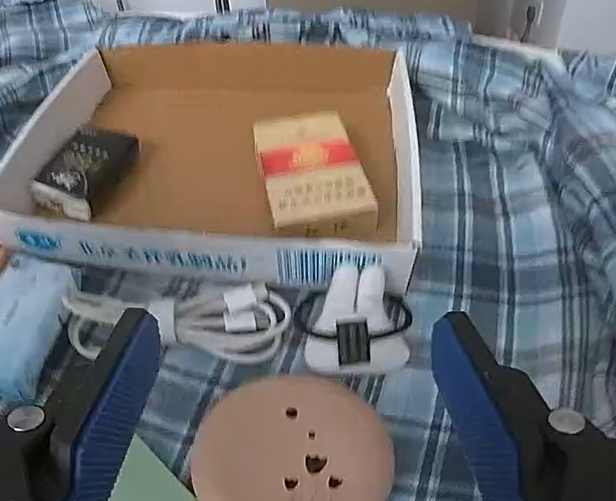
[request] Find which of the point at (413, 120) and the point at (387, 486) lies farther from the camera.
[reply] The point at (413, 120).
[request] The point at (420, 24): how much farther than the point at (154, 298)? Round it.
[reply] 18 cm.
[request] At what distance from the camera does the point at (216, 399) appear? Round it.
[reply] 23 cm.
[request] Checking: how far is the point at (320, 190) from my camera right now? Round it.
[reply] 28 cm.
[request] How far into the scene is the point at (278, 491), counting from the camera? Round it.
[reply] 19 cm.
